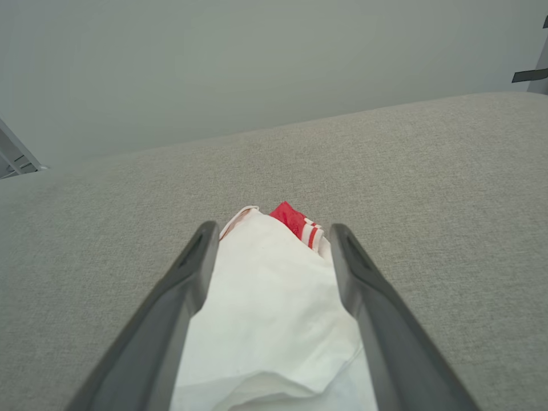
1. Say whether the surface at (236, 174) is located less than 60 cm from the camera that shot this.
Yes.
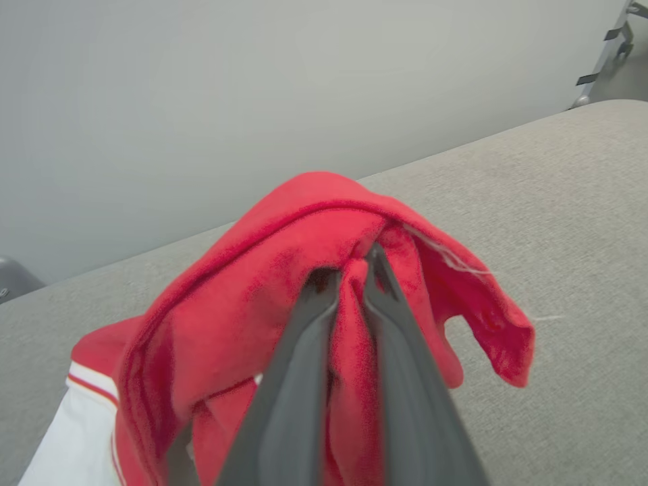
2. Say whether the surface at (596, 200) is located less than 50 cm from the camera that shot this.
Yes.
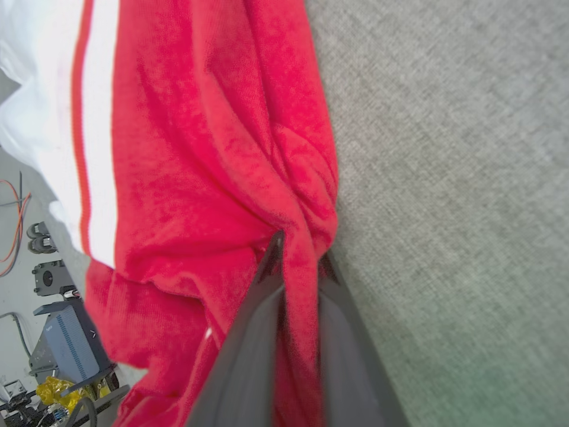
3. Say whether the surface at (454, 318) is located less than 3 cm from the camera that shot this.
No.
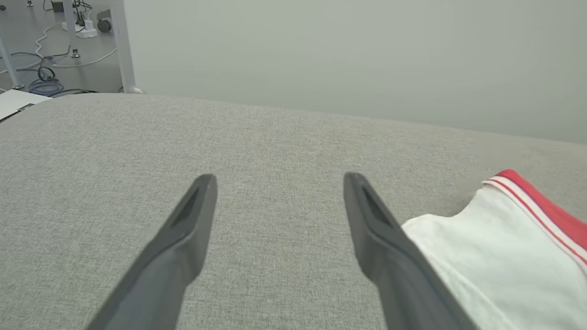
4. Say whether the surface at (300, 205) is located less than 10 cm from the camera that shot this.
No.
